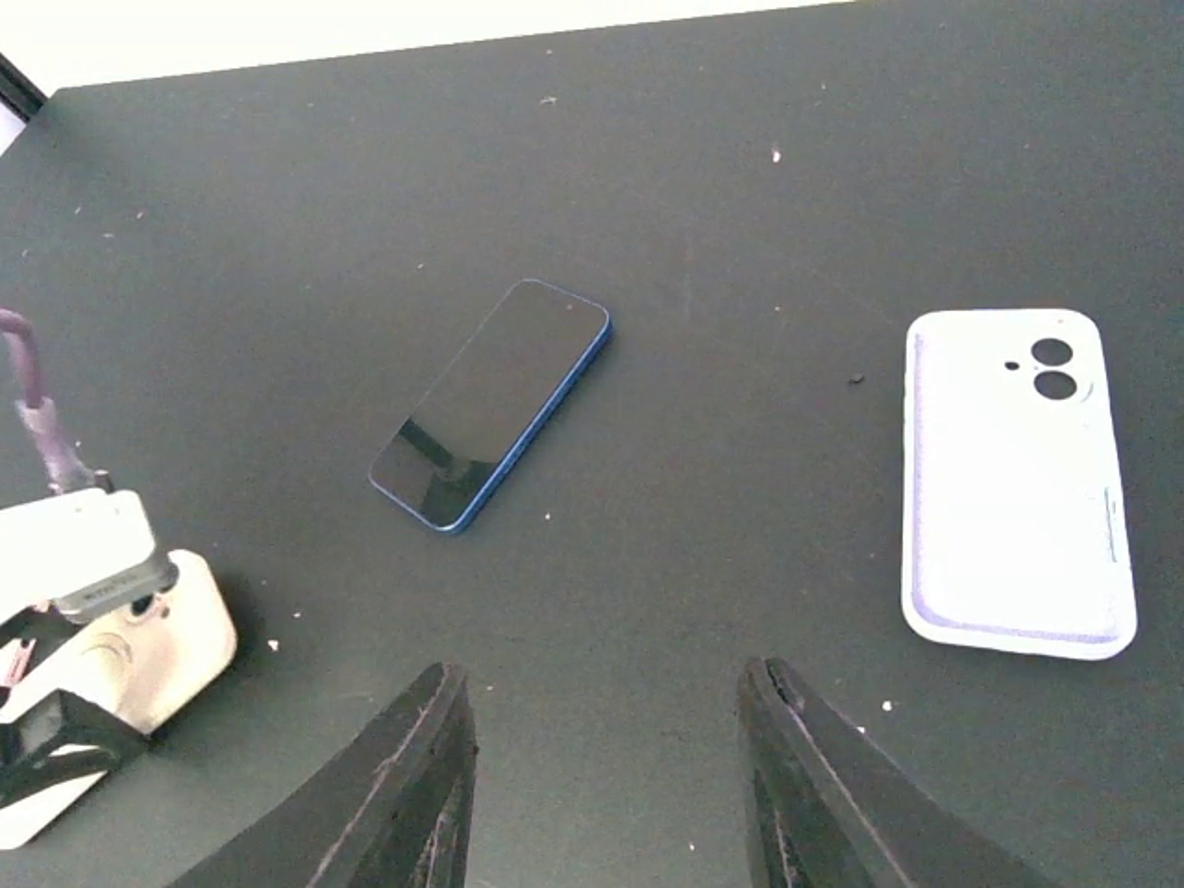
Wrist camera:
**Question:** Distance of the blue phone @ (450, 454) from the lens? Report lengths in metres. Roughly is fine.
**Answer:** 0.38 m

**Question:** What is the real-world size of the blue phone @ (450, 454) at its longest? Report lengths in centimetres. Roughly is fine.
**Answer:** 15 cm

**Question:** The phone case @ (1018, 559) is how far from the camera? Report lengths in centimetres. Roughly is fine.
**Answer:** 28 cm

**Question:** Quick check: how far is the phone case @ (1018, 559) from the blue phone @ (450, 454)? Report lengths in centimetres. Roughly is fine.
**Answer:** 26 cm

